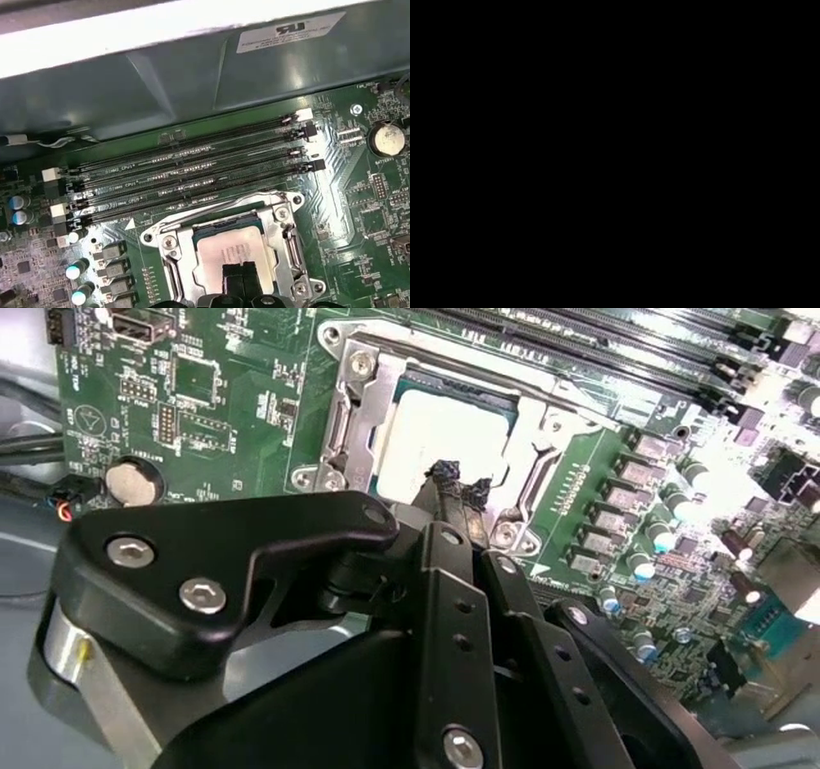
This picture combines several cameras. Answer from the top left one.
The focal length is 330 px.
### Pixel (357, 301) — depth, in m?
approx. 0.198 m

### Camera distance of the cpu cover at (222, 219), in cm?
approx. 19.2 cm

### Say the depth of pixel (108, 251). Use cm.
approx. 19.1 cm

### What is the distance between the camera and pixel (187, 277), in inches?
approx. 7.5 in

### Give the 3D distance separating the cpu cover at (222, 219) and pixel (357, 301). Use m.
approx. 0.101 m

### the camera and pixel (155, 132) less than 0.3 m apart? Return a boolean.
true

